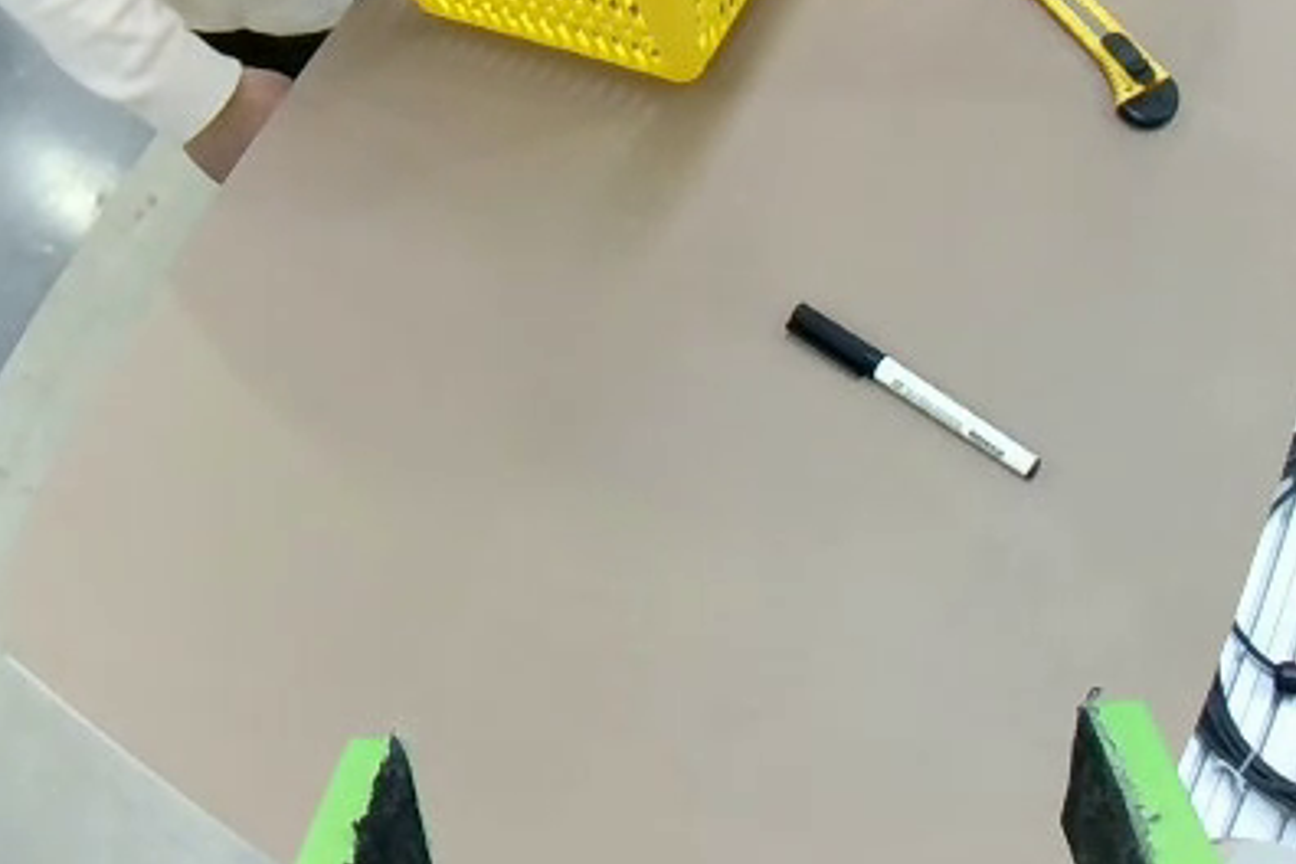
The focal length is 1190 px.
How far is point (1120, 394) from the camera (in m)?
0.531
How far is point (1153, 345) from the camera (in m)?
0.538
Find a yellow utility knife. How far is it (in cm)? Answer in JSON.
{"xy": [1147, 96], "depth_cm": 57.9}
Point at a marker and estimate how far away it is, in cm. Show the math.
Position in the image: (813, 325)
Edges: (792, 314), (1034, 470)
Span in pixels = √((1034 − 792)² + (470 − 314)²) = 288 px
Real span ≈ 13.5 cm
Distance from the camera = focal length × real span ÷ span in pixels = 1190 × 13.5 ÷ 288 = 55.8 cm
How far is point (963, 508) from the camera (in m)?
0.523
